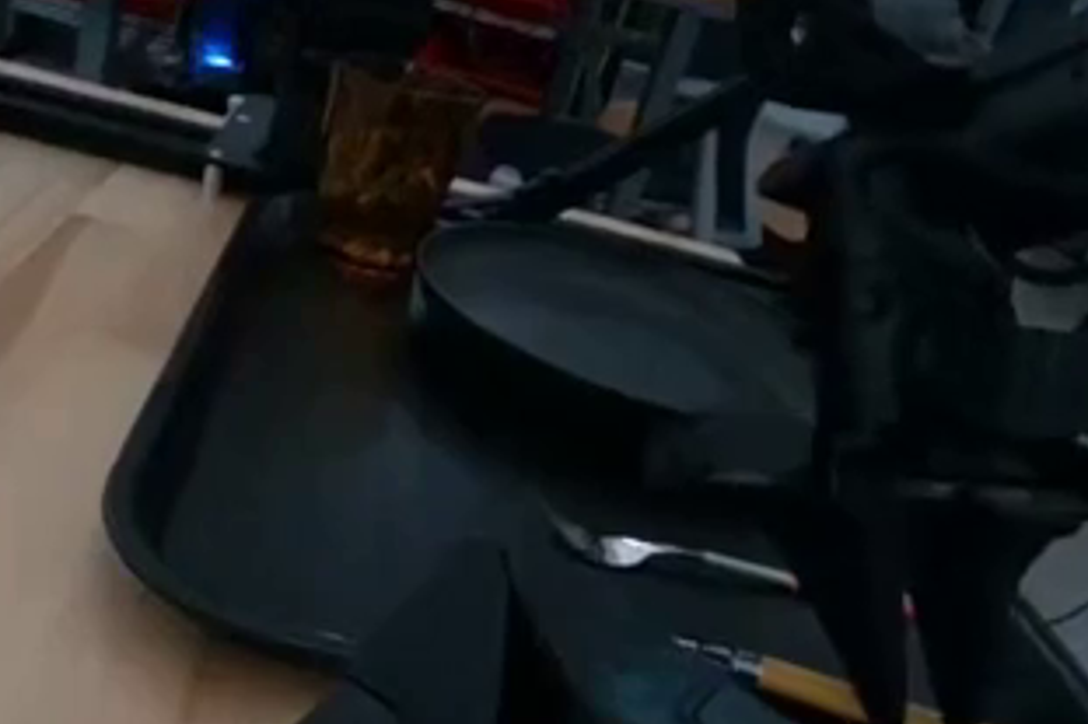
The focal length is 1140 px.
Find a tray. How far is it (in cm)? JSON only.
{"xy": [302, 484], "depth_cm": 43.4}
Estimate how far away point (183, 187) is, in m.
0.731
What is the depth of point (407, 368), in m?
0.553
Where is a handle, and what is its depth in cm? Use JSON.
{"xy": [792, 680], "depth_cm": 39.3}
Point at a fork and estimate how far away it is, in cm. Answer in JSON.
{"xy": [613, 550], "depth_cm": 44.7}
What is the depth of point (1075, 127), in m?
0.347
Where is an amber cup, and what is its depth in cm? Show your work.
Position in the image: (404, 113)
Edges: (325, 164), (450, 184)
Apparent size = √((450 - 325)² + (184 - 164)²) = 127 px
Physical size ≈ 7.5 cm
Distance from the camera = focal length × physical size / apparent size = 1140 × 7.5 / 127 = 67.3 cm
